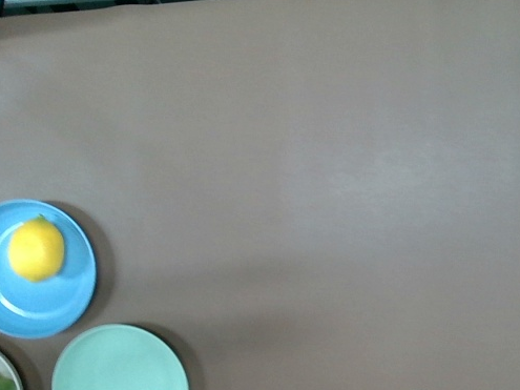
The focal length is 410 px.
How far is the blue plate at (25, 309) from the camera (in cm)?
58.9
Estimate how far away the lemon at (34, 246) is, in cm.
54.2
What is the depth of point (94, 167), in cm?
57.7
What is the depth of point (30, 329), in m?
0.58
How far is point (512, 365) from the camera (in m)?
0.59
